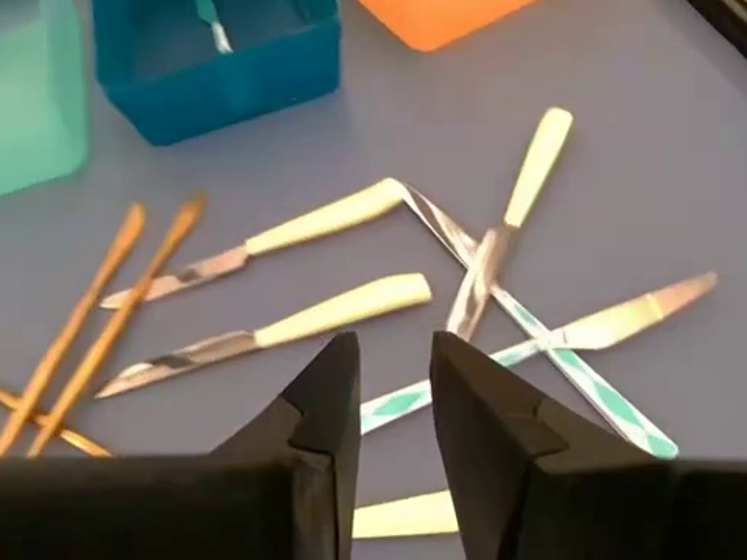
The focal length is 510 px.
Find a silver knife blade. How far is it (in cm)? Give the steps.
Pixel: (223, 347)
Opposite edges: (106, 384), (254, 337)
Apparent size = √((254 − 106)² + (384 − 337)²) = 155 px
Actual size ≈ 9.7 cm
Distance = focal length × actual size ÷ apparent size = 510 × 9.7 ÷ 155 = 31.9 cm
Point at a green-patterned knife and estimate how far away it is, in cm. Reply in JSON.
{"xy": [623, 319], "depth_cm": 28.7}
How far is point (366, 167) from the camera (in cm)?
37.5
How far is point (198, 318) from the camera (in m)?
0.328
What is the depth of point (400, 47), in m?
0.437
